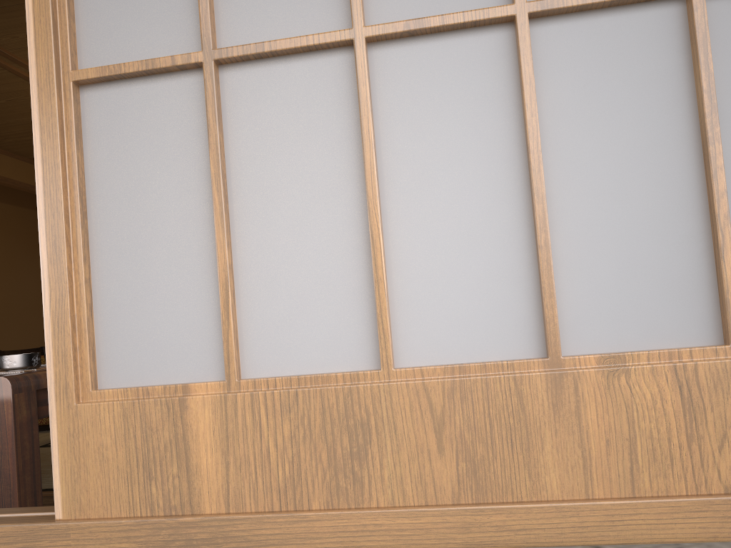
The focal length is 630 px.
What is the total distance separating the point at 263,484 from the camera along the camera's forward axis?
52 centimetres

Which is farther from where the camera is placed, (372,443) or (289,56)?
(289,56)

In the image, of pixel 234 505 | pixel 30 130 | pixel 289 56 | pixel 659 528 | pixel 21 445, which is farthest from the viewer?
pixel 30 130

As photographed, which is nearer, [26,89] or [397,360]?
[397,360]

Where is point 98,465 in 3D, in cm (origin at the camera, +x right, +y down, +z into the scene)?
(-23, 15, 54)

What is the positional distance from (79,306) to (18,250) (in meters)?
7.99

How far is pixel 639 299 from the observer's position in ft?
11.7

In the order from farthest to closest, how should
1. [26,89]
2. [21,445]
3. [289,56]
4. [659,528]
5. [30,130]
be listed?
1. [30,130]
2. [26,89]
3. [289,56]
4. [21,445]
5. [659,528]

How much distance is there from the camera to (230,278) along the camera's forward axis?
54 cm

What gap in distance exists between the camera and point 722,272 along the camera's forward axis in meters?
0.48

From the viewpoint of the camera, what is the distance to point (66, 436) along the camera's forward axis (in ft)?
1.79

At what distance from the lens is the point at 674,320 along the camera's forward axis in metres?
3.25

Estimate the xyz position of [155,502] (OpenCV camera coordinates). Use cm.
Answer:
(-18, 18, 53)

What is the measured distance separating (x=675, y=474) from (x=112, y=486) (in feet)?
1.48

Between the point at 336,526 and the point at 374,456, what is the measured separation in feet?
0.21

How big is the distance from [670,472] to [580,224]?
315 centimetres

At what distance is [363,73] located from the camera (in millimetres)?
527

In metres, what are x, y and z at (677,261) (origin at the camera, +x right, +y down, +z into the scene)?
(1.71, -0.14, 3.47)

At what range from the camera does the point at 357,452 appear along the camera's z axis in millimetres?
507

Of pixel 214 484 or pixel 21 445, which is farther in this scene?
pixel 21 445

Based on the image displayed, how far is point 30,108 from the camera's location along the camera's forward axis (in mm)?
5206

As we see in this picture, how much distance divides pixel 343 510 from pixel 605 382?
9.0 inches

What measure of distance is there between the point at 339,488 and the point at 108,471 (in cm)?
20
